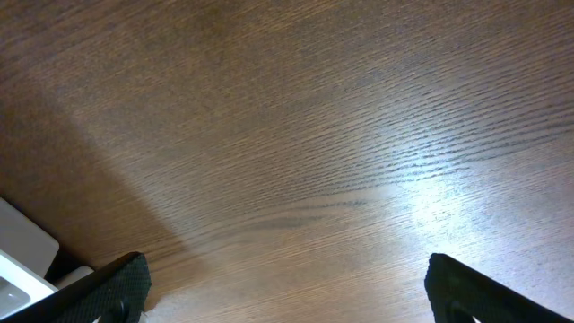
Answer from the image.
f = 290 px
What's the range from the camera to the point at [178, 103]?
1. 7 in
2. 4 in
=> 1
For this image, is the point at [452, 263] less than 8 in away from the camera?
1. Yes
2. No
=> 1
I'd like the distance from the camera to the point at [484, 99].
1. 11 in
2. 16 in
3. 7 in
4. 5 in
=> 3
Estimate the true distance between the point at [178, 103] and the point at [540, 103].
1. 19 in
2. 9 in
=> 2
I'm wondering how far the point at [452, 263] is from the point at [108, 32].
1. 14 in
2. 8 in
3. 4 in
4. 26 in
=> 2
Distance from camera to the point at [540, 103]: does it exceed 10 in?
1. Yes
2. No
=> 2
